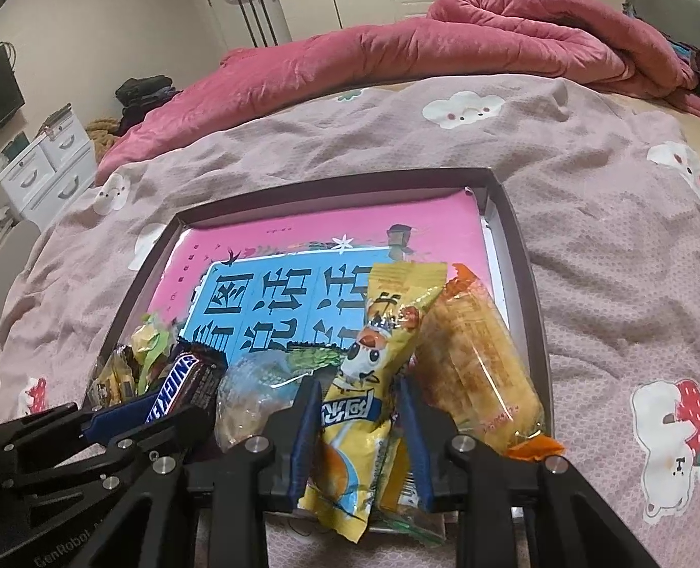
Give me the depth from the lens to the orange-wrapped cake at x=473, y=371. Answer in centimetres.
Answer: 12.0
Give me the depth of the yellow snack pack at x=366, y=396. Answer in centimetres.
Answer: 11.0
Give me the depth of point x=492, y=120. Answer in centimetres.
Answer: 27.0
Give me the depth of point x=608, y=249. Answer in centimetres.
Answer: 15.4
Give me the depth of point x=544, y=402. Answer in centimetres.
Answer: 10.9
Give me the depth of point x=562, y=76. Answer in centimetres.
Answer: 41.8
